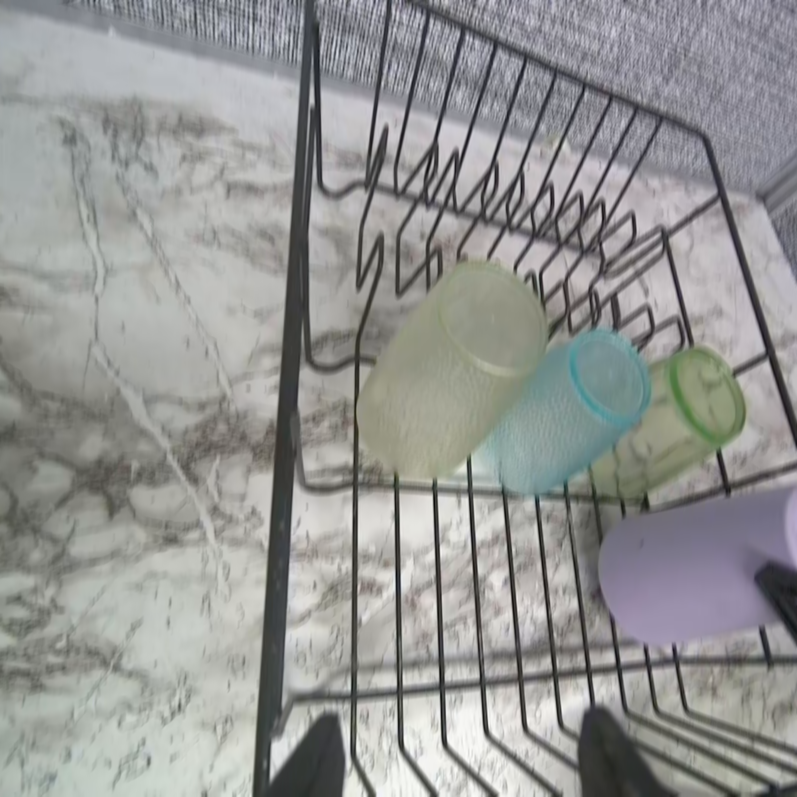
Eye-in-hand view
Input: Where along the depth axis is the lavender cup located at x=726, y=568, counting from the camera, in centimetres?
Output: 26.2
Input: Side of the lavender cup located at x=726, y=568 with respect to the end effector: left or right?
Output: right
